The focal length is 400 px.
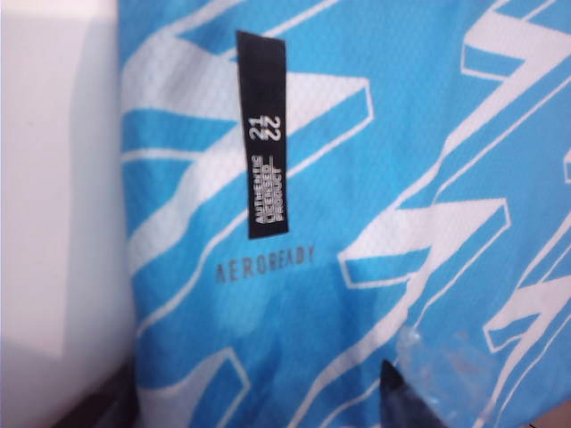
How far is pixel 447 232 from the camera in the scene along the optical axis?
0.148 metres

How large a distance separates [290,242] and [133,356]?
49mm

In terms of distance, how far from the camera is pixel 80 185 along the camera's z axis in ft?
0.292

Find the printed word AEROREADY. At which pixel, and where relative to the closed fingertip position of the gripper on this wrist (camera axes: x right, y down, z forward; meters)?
[266, 265], offset (0.002, -0.024, 0.016)

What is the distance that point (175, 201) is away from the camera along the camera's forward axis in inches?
3.59

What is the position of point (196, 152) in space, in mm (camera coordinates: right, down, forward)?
(-22, -15, 93)

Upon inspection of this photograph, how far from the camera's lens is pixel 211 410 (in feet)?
0.346

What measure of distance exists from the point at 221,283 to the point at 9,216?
48mm

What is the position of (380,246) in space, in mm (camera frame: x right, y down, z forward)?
(28, 10, 130)

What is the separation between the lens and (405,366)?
0.149m

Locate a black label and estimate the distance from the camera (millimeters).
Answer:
[262, 135], 105 millimeters

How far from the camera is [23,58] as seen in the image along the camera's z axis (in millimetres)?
81

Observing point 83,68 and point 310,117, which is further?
point 310,117

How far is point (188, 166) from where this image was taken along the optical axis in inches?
3.64

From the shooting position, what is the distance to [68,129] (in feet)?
0.283

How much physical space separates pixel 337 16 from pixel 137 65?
0.056 meters

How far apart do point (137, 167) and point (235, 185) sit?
0.081ft

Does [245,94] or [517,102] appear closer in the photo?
[245,94]

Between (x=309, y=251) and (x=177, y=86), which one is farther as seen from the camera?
(x=309, y=251)
